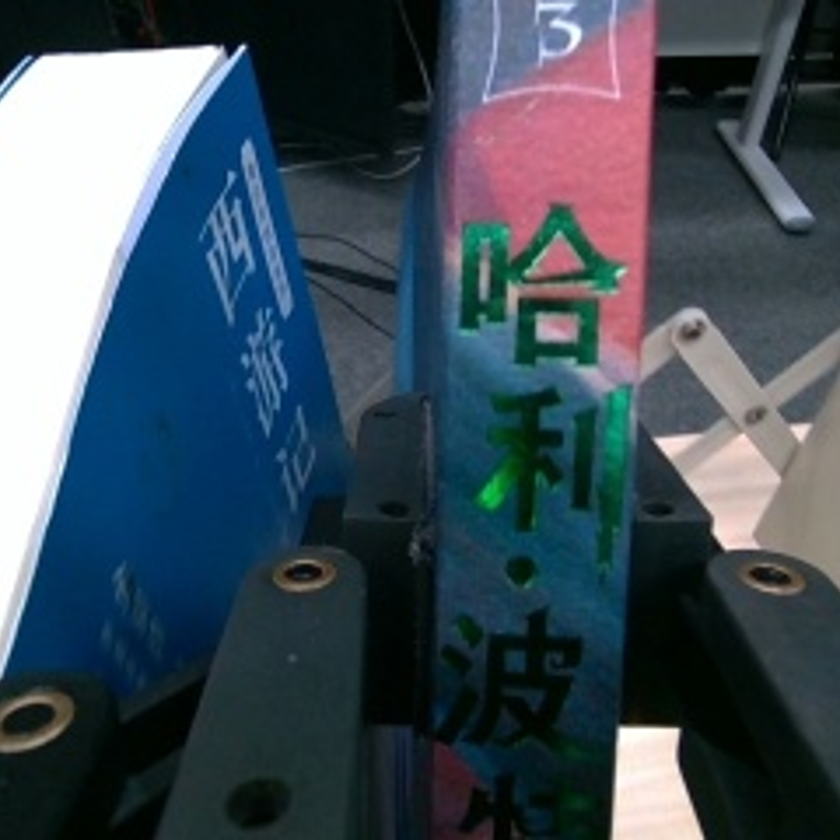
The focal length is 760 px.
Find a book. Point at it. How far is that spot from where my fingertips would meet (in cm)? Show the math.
Where the fingertips would meet: pixel (489, 470), depth ≈ 11.4 cm
Book: pixel (526, 250), depth ≈ 6.6 cm
Ahead = object depth - fingertip depth = 6.6 - 11.4 = -4.8 cm
Right of the fingertips ≈ -0.1 cm
Down from the fingertips ≈ -2.2 cm
Total distance = √(ahead² + right² + down²) = √((-4.8)² + (-0.1)² + (-2.2)²) = 5.3 cm
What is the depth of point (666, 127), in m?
2.034
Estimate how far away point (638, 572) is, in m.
0.080
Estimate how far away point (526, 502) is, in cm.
6.9
